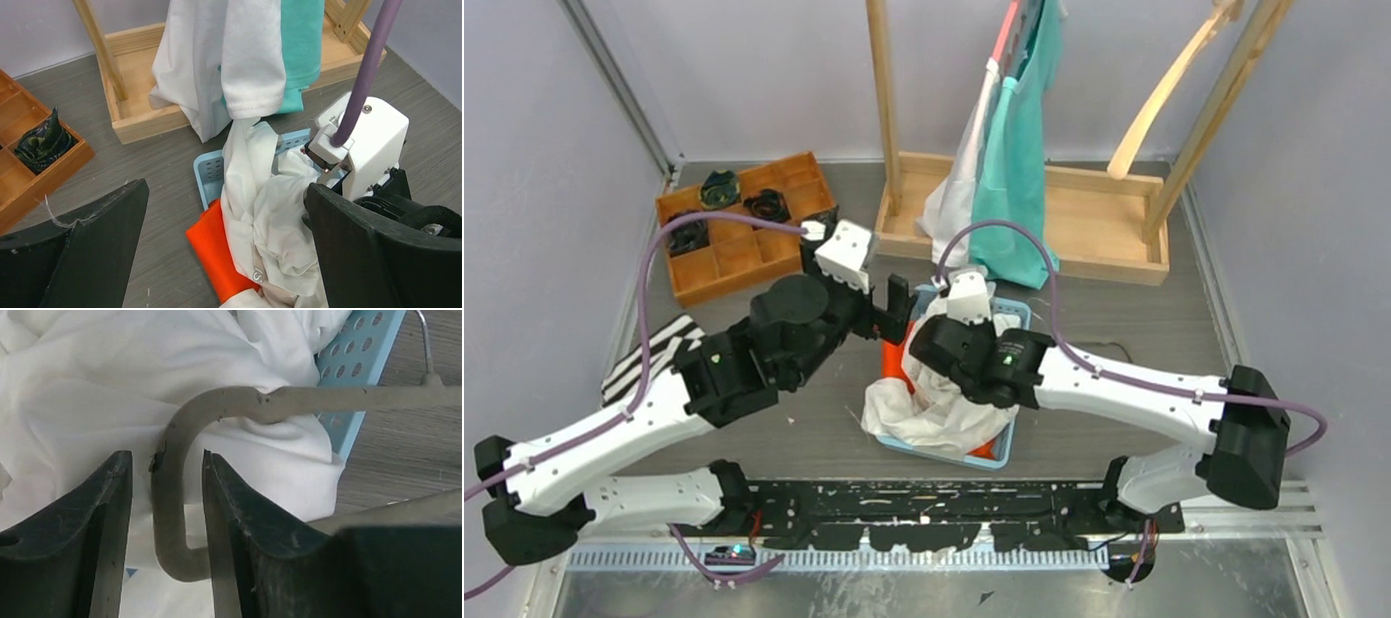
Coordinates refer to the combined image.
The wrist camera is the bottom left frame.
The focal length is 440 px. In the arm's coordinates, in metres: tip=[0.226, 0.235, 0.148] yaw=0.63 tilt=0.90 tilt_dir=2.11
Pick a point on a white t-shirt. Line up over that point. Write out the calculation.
White t-shirt: pixel (112, 350)
Where the gripper would land: (165, 462)
Offset right in the picture ≈ -0.019 m
Offset up in the picture ≈ 0.040 m
Picture right, in the arm's axes = (cos(yaw), sin(yaw)) = (cos(0.63), sin(0.63)) = (0.808, 0.589)
Picture up, in the arm's axes = (-sin(yaw), cos(yaw)) = (-0.589, 0.808)
Move = offset right × picture right + offset up × picture up = -0.019 × (0.808, 0.589) + 0.040 × (-0.589, 0.808) = (-0.039, 0.021) m
New position = tip + move = (0.226, 0.235) + (-0.039, 0.021) = (0.187, 0.256) m
Length of the move = √((-0.039)² + 0.021²) = 0.044 m
Lined up to begin with (within 0.02 m)? 0.044 ≥ 0.02, so no
